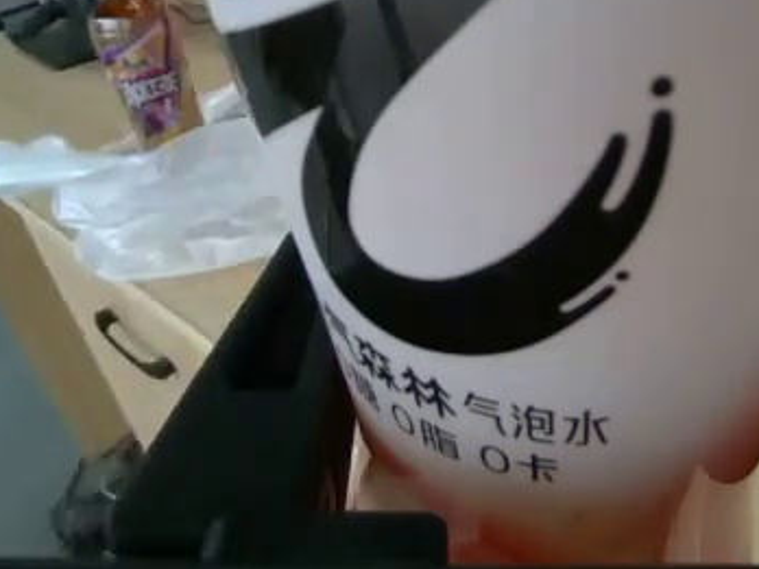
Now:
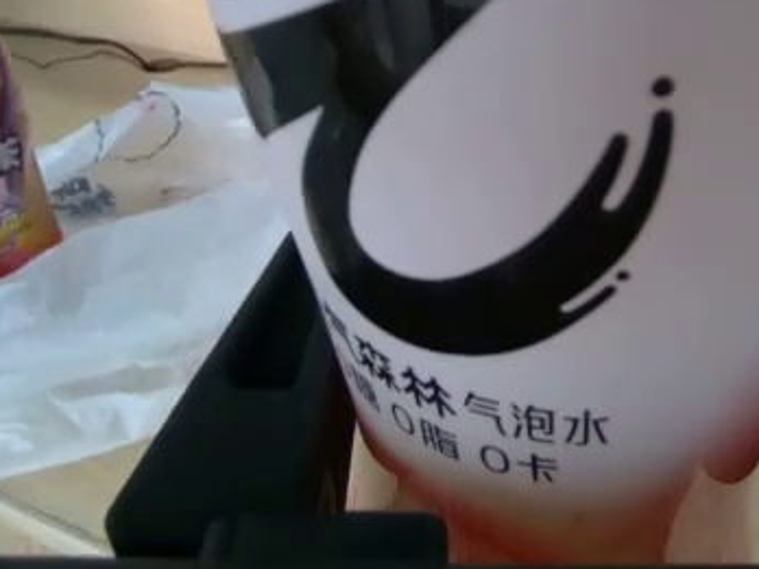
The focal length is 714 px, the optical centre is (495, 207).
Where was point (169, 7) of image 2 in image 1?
out of view
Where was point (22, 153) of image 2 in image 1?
[180, 82]
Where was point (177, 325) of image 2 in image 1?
[246, 192]
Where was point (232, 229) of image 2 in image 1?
hidden
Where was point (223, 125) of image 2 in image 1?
hidden
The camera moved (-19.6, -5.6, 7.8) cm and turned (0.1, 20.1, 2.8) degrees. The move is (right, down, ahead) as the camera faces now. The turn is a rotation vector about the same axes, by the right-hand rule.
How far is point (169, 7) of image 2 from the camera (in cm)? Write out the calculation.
In image 1: out of view, so can't triangulate
Depth ≈ 79.0 cm
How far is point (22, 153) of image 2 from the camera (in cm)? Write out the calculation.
In image 1: (180, 82)
Lens distortion: small
Corrected for the turn = (180, 82) rotated by (-0.1, -20.1, -2.8) degrees = (-200, 77)
Disparity in x = -200 − 22 = -222 px
Pixels from centre = -200 − 495 = -695 px
Depth = (focal length × move right − pixels from centre × move ahead) / disparity = (714 × (-19.6) − (-695) × 7.8) / (-222) = (-13994.4 − (-5421)) / (-222) = -8573.4 / (-222) = 38.6 cm
